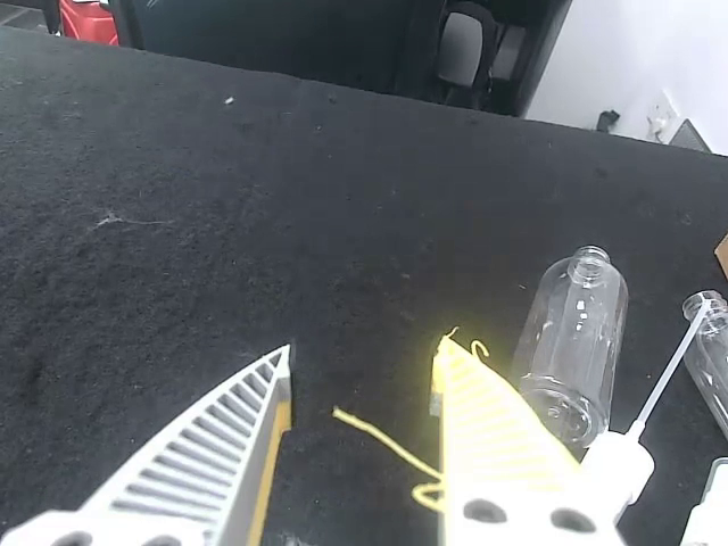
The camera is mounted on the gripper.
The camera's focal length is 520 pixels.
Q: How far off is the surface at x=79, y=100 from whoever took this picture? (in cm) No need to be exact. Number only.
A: 36
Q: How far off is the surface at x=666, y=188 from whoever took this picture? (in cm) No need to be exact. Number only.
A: 38
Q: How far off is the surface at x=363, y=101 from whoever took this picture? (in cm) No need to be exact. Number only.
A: 41
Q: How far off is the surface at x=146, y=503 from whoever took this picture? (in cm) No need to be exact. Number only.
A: 8
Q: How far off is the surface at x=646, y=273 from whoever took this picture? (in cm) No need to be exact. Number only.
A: 31
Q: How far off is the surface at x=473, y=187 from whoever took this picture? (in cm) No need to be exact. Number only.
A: 35
